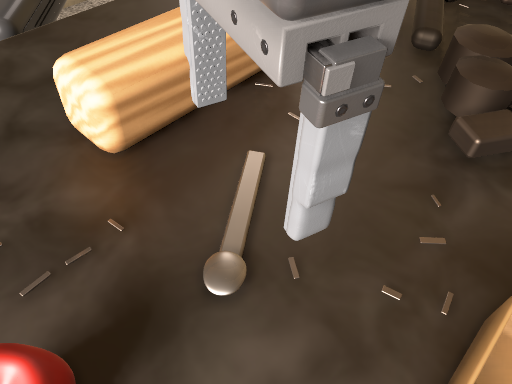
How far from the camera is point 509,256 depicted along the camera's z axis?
0.328 metres

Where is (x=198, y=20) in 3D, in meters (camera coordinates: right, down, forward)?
(-0.030, -0.088, 0.220)

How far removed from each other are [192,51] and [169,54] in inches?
5.28

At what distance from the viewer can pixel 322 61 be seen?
0.410 feet

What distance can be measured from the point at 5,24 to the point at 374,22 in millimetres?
611

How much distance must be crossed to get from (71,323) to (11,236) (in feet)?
0.297

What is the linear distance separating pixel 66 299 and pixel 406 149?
0.314 m

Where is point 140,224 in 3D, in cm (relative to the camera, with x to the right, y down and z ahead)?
(-8.9, 2.5, 32.9)

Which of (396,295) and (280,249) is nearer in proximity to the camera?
(396,295)

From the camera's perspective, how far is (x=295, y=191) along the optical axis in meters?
0.174

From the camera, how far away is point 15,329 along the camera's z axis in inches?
10.63

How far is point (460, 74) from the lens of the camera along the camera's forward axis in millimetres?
414

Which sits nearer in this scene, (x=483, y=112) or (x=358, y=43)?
(x=358, y=43)

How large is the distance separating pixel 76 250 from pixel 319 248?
0.179m

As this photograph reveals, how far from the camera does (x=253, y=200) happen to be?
1.126 ft

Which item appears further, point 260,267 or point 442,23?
point 442,23

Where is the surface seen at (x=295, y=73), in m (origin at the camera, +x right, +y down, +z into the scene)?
(0.012, -0.036, 0.130)

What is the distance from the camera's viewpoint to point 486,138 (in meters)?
0.377

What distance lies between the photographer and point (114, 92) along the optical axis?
1.072 feet

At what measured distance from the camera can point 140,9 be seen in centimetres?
55.1

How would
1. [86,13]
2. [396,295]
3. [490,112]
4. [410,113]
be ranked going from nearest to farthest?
1. [396,295]
2. [490,112]
3. [410,113]
4. [86,13]

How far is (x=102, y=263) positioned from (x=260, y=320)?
12.0 centimetres

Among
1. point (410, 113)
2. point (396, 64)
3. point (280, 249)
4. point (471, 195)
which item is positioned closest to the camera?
point (280, 249)
